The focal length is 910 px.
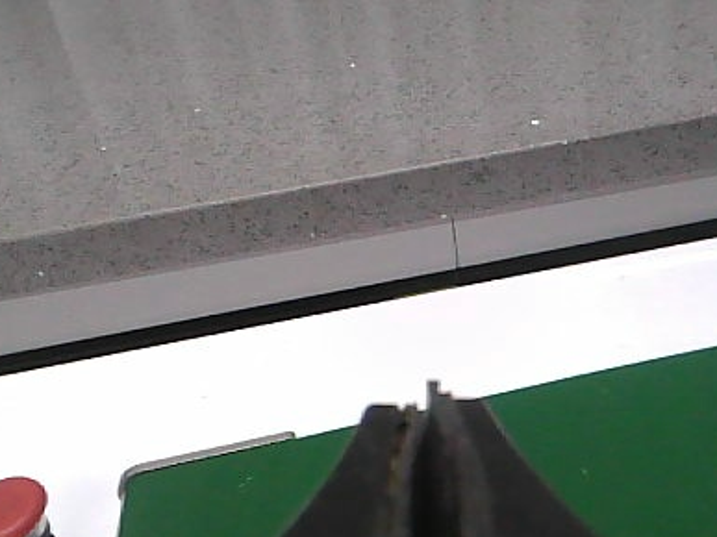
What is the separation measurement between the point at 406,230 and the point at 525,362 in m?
0.118

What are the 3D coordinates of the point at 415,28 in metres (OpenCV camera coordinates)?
(0.048, -0.200, 0.754)

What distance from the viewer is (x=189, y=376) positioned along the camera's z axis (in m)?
0.577

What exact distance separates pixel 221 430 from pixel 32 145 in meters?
0.279

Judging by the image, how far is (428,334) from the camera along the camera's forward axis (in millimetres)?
572

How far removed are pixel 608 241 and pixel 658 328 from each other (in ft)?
0.294

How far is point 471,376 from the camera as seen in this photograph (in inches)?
20.96

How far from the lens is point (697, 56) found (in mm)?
623

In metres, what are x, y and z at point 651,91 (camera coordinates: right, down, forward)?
(0.193, -0.117, 0.588)

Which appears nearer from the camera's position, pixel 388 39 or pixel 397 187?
pixel 397 187

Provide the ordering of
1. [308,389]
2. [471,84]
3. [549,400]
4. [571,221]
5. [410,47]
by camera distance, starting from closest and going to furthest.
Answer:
[549,400] → [308,389] → [571,221] → [471,84] → [410,47]

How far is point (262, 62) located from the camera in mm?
747

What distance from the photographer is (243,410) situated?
1.781 ft

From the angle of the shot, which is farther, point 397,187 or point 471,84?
point 471,84

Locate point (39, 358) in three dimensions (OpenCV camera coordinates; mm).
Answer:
(-209, 59, 619)

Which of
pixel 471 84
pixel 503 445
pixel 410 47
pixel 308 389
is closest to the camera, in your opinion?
pixel 503 445

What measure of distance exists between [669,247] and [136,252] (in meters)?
0.353

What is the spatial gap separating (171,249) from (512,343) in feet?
0.719

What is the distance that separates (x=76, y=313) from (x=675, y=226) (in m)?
0.401

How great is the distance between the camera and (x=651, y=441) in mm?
375

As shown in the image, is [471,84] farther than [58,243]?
Yes

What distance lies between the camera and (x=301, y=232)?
576 millimetres

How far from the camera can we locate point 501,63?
2.189 feet
